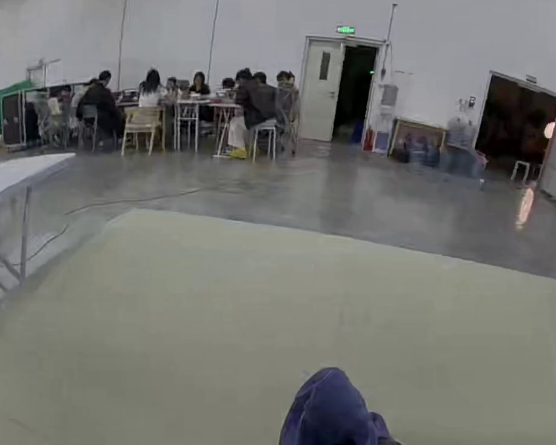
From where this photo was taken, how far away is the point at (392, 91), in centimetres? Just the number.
596.4

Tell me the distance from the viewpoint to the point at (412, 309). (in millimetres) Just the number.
737

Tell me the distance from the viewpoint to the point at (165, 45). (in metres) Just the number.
6.937

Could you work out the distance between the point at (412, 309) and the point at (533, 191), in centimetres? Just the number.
653.6

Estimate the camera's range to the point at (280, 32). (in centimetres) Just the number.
629.4

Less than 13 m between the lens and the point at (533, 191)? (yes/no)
yes

